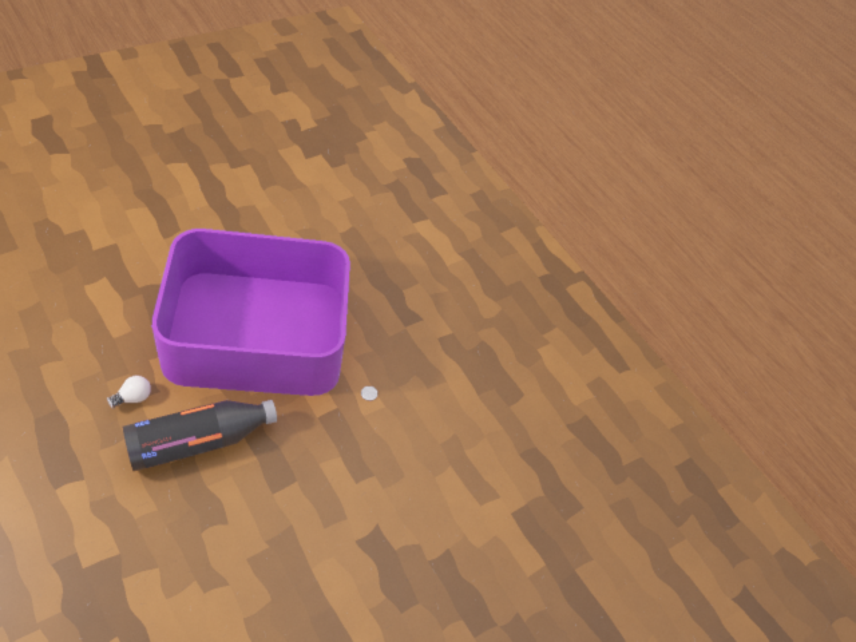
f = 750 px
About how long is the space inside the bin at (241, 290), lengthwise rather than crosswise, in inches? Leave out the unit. 9
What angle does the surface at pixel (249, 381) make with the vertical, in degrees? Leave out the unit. 0
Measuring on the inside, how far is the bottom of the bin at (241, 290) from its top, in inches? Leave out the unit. 4
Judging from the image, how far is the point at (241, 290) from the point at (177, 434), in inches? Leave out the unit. 11
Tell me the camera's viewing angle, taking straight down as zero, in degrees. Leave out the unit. 38
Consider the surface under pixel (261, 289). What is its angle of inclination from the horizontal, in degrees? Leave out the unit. 0
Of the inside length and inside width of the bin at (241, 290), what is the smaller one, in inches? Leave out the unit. 8
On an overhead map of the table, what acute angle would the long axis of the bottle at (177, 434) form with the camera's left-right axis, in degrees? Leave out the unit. 23
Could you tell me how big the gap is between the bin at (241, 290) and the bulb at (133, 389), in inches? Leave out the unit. 1
